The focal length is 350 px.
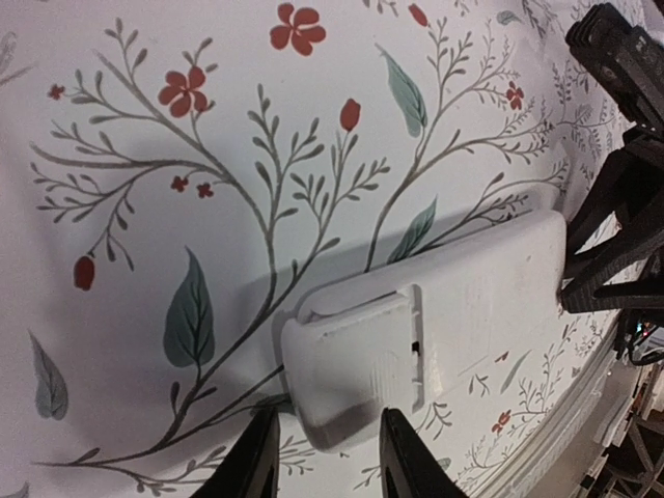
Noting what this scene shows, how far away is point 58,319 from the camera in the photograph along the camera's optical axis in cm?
6.9

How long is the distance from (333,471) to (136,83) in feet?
0.480

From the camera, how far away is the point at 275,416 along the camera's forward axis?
9.0cm

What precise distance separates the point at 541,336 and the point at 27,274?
0.241 metres

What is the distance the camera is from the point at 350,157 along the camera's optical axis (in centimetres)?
10.0

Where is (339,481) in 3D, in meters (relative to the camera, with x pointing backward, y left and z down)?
(-0.124, -0.005, 0.099)

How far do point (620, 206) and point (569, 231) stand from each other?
36 mm

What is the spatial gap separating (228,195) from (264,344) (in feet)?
0.142

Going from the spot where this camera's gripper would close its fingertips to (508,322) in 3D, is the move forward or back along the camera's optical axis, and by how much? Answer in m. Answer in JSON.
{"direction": "forward", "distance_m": 0.033}

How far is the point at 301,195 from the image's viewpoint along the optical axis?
95 millimetres

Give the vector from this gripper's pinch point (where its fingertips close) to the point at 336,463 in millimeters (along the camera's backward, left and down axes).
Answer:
(-28, -3, 34)

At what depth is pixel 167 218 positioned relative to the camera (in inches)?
3.12

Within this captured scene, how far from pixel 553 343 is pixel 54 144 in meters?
0.269

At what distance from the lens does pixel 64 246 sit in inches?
2.67

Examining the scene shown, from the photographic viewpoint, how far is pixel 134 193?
0.074 meters

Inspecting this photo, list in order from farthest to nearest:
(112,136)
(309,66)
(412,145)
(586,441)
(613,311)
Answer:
(586,441)
(613,311)
(412,145)
(309,66)
(112,136)

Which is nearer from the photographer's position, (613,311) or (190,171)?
(190,171)

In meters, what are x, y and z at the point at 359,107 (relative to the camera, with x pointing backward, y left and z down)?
(-0.099, -0.009, -0.040)

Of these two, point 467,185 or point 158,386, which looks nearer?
point 158,386

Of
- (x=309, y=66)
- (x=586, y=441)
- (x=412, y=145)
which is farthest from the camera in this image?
(x=586, y=441)

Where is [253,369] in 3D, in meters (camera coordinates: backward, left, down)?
(-0.097, 0.022, 0.037)

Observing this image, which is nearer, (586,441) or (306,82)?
(306,82)

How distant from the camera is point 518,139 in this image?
13.9 cm

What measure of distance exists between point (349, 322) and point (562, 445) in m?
0.357

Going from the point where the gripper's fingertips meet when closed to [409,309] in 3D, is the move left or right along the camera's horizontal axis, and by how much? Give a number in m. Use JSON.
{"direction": "right", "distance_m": 0.023}

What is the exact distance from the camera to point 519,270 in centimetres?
12.2

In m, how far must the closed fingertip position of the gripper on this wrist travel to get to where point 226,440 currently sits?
0.034
